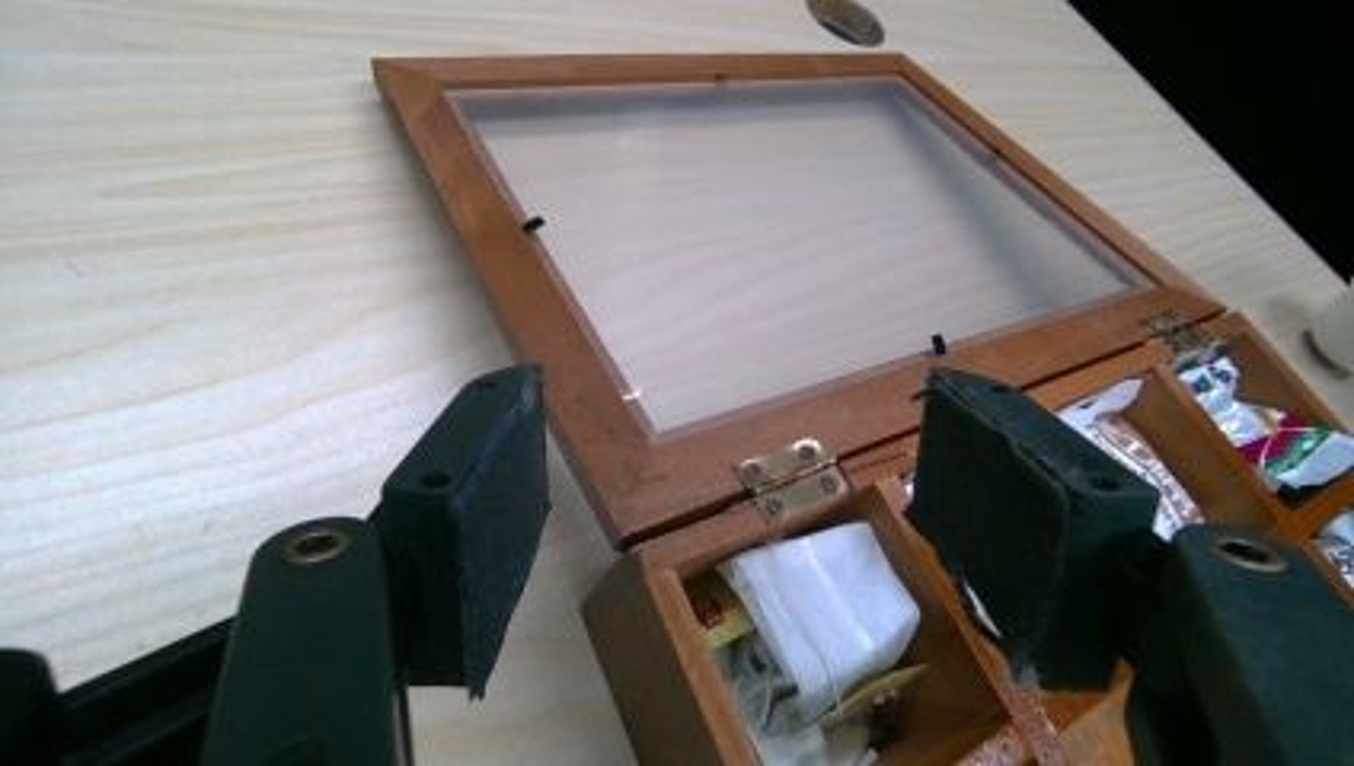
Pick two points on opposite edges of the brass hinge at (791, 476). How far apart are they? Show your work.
Real size ~ 1.5 cm
Edge pixels: (781, 450), (804, 509)
Apparent size = sqrt((804 - 781)**2 + (509 - 450)**2) = 63 px
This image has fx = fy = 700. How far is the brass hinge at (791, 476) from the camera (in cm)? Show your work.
Distance = focal length * real size / apparent size = 700 * 1.5 / 63 = 16.7 cm
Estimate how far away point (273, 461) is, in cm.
17.1
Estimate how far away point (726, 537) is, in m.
0.14
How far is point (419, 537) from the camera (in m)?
0.07
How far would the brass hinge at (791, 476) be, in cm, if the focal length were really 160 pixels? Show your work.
Distance = focal length * real size / apparent size = 160 * 1.5 / 63 = 3.8 cm
